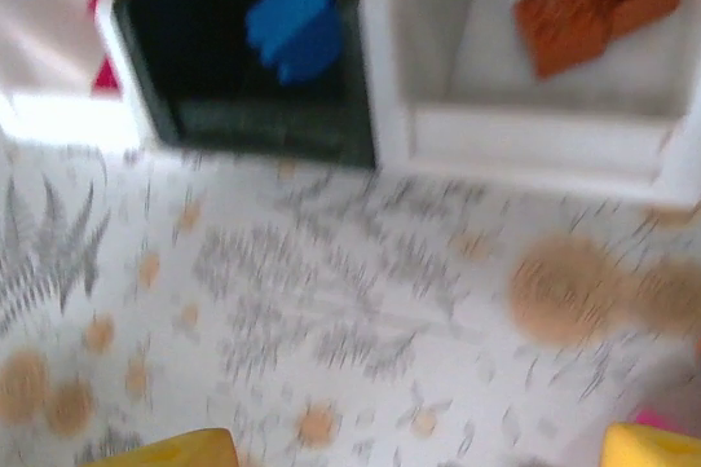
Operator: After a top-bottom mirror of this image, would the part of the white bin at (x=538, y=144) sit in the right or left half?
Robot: right
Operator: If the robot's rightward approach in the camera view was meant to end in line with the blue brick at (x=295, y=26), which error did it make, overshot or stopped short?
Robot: overshot
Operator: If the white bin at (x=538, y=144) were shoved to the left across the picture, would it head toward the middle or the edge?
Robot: the middle
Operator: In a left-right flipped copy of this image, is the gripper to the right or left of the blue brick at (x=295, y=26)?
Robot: left
